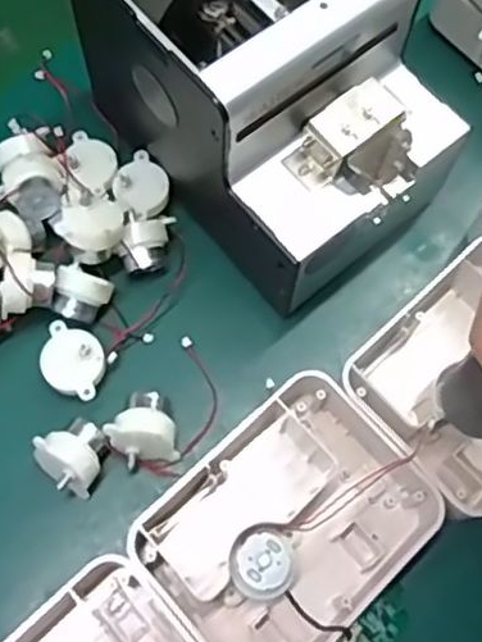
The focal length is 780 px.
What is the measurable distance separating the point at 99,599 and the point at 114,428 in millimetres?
81

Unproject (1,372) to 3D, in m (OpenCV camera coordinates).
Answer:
(-0.129, 0.027, 0.430)

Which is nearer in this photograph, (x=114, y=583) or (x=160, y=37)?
(x=160, y=37)

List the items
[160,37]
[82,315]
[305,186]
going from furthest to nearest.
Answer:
[82,315], [305,186], [160,37]

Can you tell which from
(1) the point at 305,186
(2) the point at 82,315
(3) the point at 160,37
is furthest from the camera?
(2) the point at 82,315

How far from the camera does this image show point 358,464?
0.421 m

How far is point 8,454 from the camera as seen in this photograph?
422 mm

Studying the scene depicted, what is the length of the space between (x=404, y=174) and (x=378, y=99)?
0.043m

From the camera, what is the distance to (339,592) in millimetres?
403

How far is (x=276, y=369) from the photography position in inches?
17.37

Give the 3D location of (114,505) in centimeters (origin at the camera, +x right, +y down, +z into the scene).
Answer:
(-6.5, 9.5, 41.7)

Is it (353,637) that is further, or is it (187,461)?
(187,461)

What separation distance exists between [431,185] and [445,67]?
0.092 m

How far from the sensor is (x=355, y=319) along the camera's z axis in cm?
45.2

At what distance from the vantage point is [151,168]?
450mm

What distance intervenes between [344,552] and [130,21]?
0.922ft

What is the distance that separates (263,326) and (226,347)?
2.5 cm

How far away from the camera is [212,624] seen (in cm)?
38.8

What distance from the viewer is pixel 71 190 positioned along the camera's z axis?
17.29 inches

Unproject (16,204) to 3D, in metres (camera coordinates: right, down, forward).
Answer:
(-0.125, -0.065, 0.433)

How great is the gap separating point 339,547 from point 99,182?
237mm

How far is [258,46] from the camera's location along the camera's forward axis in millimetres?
337
